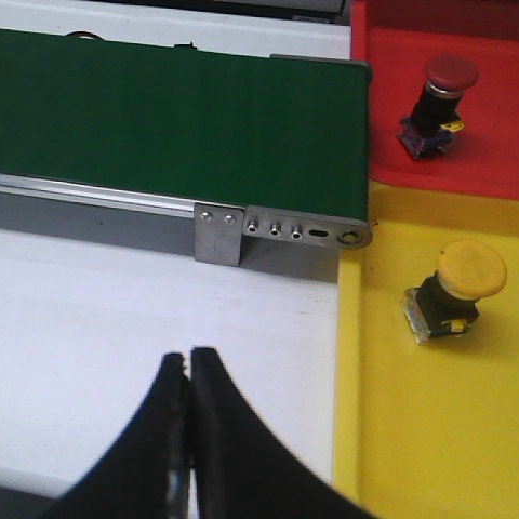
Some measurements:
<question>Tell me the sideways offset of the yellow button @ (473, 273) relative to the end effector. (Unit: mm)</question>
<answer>Right 158 millimeters.</answer>
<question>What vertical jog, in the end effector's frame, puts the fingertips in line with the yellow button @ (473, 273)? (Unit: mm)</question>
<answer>Down 49 millimeters.</answer>
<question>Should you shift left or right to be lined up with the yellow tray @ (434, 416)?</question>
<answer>Right.</answer>
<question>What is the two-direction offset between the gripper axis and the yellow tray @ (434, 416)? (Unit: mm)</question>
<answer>Right 150 millimeters and down 145 millimeters.</answer>
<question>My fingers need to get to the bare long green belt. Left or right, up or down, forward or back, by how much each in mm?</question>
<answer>Right 35 millimeters, up 7 millimeters and forward 275 millimeters.</answer>
